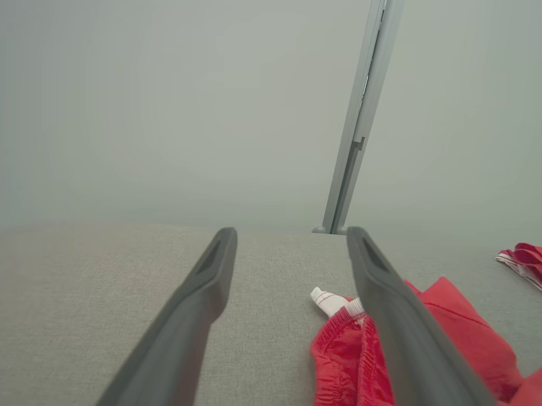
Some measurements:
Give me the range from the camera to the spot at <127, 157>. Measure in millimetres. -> 682 mm
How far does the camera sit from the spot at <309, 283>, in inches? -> 12.9 in
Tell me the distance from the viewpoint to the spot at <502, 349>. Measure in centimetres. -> 16.7 cm
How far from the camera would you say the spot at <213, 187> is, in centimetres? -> 72.6 cm
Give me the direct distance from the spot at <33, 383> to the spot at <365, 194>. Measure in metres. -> 0.739 m
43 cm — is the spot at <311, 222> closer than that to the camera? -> no
